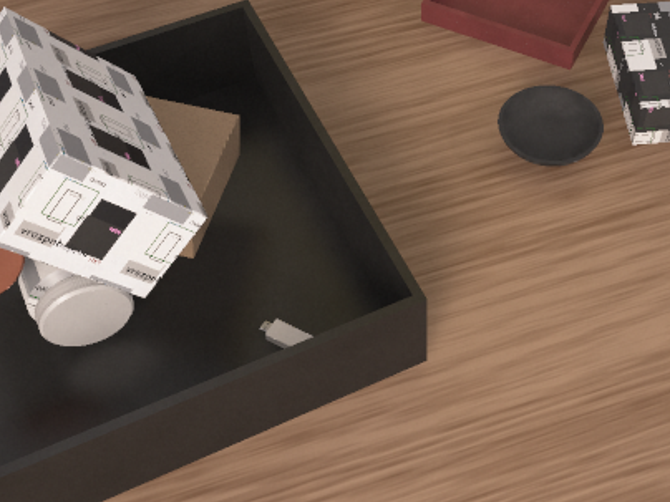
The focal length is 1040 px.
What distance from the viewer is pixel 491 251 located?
736 millimetres

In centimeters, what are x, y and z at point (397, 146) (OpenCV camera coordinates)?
(4.8, -8.0, 79.9)

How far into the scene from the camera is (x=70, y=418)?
0.679m

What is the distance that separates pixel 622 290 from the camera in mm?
709

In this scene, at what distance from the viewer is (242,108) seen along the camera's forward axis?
82.8 cm

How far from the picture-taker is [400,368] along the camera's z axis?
68.0 centimetres

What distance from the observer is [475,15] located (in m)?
0.851

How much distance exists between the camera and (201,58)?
0.811m

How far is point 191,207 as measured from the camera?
60.4cm

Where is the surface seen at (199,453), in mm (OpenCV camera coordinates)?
(-84, 126, 652)

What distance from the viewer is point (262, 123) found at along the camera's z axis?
818 millimetres

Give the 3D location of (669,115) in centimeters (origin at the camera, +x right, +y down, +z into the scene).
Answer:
(24.9, -10.2, 75.9)

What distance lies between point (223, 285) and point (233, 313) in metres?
0.025
